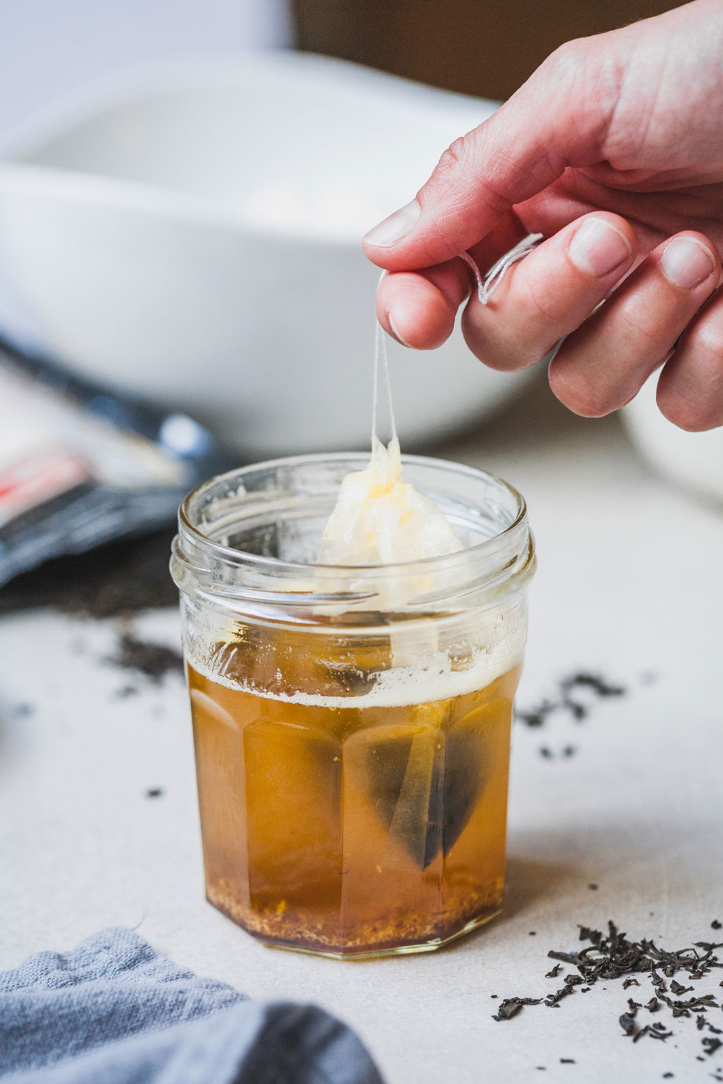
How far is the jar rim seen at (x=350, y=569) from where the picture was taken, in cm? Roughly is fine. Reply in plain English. The jar rim seen at (x=350, y=569) sits 34 centimetres from the camera.
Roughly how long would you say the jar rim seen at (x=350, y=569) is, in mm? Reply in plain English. A ruler laid along the jar rim seen at (x=350, y=569) would read about 77 millimetres.
